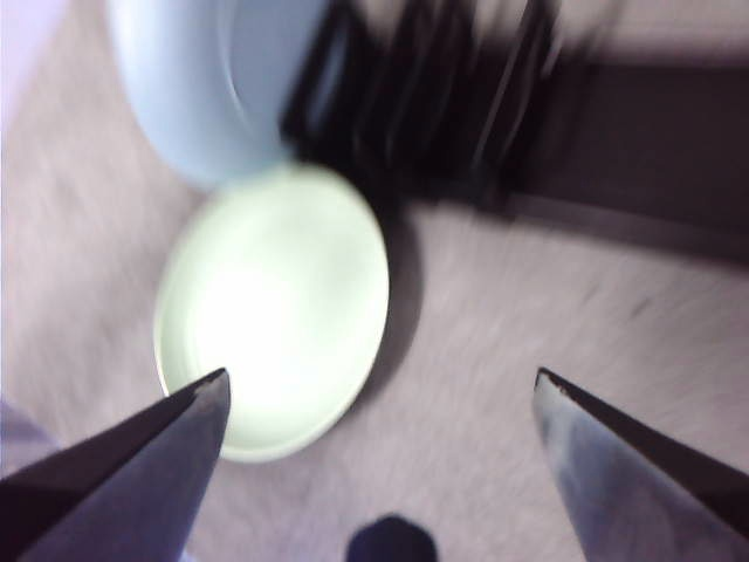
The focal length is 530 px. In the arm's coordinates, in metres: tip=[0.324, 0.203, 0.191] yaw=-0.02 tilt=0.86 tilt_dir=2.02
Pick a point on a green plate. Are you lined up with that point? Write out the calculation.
Green plate: at (275, 307)
Going straight down, the gripper lands at: (534, 439)
Gap right in the image: about -0.179 m
Gap up in the image: about 0.097 m
Image right, in the arm's axes = (cos(yaw), sin(yaw)) = (cos(-0.02), sin(-0.02)) = (1.000, -0.020)
Image up, in the arm's axes = (-sin(yaw), cos(yaw)) = (0.020, 1.000)
Move = gap right * image right + gap up * image up = -0.179 * (1.000, -0.020) + 0.097 * (0.020, 1.000) = (-0.177, 0.101) m
Goal = tip + move = (0.324, 0.203) + (-0.177, 0.101) = (0.147, 0.304) m
Length of the move = sqrt((-0.177)^2 + 0.101^2) = 0.204 m
Lined up (within 0.02 m)? 0.204 >= 0.02, so no
